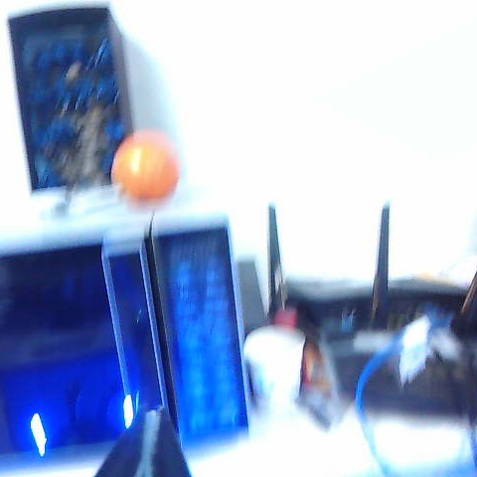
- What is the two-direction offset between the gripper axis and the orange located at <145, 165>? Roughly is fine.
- left: 51mm, down: 107mm
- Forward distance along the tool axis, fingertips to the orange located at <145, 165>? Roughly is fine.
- around 393mm
